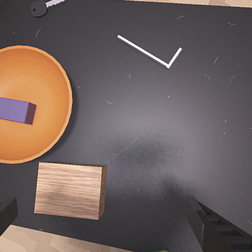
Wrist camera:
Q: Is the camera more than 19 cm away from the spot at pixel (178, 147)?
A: yes
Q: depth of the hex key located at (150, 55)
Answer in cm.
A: 25.2
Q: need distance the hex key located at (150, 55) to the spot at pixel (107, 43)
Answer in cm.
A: 5.2
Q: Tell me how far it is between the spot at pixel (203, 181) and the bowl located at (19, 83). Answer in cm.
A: 23.4
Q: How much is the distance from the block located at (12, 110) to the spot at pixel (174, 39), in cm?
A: 19.3
